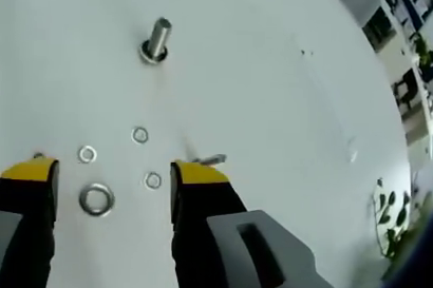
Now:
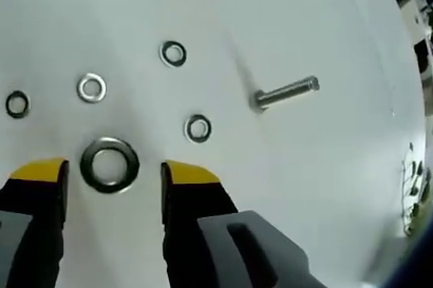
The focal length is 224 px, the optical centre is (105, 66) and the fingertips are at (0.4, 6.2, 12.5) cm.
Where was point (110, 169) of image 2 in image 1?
[97, 202]
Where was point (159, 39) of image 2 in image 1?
[131, 125]
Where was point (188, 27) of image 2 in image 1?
[152, 116]
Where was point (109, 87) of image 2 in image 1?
[98, 154]
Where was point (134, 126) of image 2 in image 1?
[113, 177]
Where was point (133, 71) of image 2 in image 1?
[113, 145]
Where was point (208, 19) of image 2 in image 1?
[166, 111]
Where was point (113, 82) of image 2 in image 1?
[100, 151]
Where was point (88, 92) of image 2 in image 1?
[85, 156]
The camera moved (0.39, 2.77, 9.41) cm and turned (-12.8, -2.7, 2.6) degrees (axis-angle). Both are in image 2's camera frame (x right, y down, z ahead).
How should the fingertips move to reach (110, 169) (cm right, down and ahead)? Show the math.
In image 1: (97, 202)
Lens distortion: too large to triangulate
Estimated depth ≈ 12.7 cm
Right of the camera ≈ 0.3 cm
Down from the camera ≈ 6.3 cm
From the fingertips = (right, down, depth) - fingertips = (0.3, 6.3, 12.7) - (0.4, 6.2, 12.5) = (-0.1, 0.1, 0.2) cm
Between the fingers? yes
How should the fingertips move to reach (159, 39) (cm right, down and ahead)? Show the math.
In image 1: (131, 125)
Lens distortion: too large to triangulate
Estimated depth ≈ 15.3 cm
Right of the camera = (x - centre x) · depth / focal length = (159 - 105) · 15.3 / 224 = 3.7 cm
Down from the camera = (y - centre y) · depth / focal length = (39 - 66) · 15.3 / 224 = -1.8 cm
From the fingertips = (right, down, depth) - fingertips = (3.7, -1.8, 15.3) - (0.4, 6.2, 12.5) = (3.3, -8.0, 2.8) cm
Between the fingers? no
